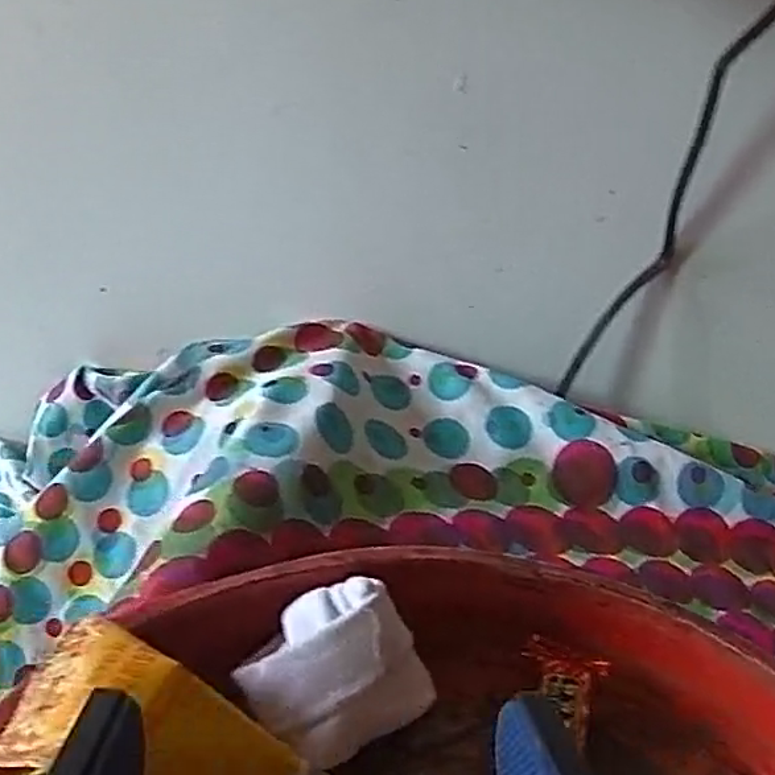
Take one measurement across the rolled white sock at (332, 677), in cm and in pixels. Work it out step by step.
Physical size ≈ 5.1 cm
Endpoints: (290, 604), (371, 743)
Size in the image = √((371 - 290)² + (743 - 604)²) = 161 px
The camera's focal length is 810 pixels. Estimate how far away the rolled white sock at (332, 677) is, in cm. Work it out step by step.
Depth = focal length · physical size / size in the image = 810 · 5.1 / 161 = 25.7 cm
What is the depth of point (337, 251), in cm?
44.0
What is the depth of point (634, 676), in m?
0.291
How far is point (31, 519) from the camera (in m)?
0.399
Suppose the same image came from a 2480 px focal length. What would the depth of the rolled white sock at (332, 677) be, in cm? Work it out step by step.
Depth = focal length · physical size / size in the image = 2480 · 5.1 / 161 = 78.6 cm
